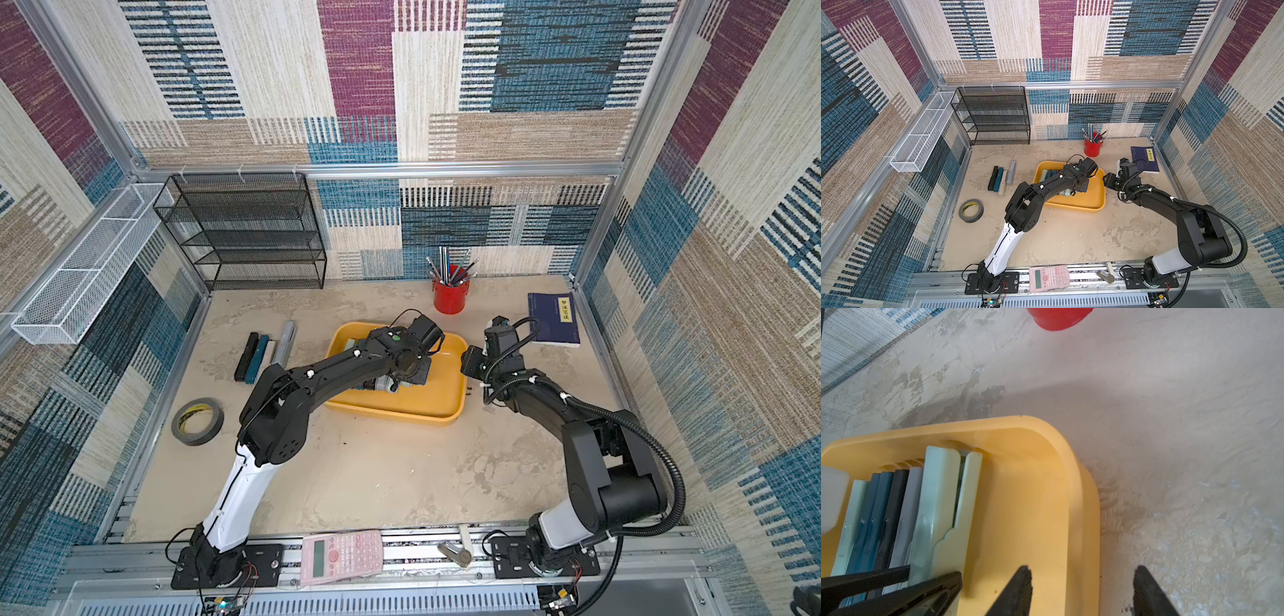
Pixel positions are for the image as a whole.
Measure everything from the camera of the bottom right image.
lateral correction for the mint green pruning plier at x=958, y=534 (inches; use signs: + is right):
-4.3
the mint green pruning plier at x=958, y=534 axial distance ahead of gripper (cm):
8.5
